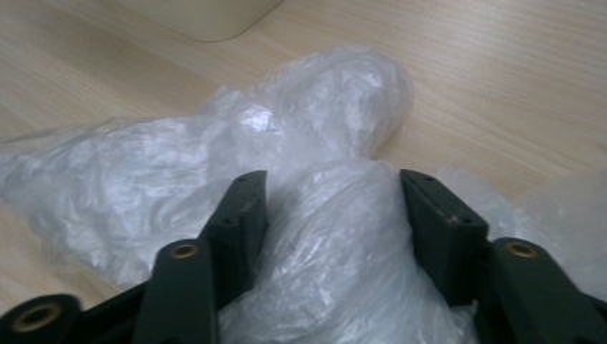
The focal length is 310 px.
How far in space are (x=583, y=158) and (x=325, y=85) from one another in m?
0.130

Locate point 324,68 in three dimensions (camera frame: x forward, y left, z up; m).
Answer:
(0.146, -0.010, 0.050)

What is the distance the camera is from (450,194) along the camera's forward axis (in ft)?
0.276

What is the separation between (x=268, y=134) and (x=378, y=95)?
5.0 cm

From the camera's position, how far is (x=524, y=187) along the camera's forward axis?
14.3cm

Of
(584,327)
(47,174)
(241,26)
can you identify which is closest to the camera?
(584,327)

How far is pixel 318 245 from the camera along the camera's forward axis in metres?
0.085

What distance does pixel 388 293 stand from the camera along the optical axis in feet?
0.267

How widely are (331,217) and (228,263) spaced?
0.105 feet

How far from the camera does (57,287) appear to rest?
0.117 metres

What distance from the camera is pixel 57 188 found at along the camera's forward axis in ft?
0.401

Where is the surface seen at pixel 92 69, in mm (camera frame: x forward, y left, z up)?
(201, 137, 68)

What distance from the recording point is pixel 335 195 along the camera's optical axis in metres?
0.094

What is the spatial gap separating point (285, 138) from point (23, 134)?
0.158 m

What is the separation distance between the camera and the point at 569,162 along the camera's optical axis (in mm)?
148

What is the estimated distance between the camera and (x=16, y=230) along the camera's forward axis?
0.142m

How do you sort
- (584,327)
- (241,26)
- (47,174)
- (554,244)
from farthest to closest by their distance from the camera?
(241,26) → (47,174) → (554,244) → (584,327)

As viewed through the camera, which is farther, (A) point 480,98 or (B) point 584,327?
(A) point 480,98

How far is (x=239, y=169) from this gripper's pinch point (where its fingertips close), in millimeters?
38

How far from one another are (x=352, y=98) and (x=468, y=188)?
6.0 centimetres

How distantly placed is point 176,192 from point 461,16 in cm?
21.4

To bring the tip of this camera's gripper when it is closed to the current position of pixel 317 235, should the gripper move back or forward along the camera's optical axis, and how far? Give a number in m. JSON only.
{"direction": "back", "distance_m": 0.025}

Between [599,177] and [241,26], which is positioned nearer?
[599,177]

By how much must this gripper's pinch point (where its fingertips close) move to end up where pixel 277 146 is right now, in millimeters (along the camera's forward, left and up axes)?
(18, 20, 19)

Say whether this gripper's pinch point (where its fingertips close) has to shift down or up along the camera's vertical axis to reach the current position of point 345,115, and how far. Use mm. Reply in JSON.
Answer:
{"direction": "up", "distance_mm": 32}

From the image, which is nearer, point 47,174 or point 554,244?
point 554,244

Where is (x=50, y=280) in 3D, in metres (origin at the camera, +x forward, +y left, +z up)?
(0.123, 0.101, -0.043)
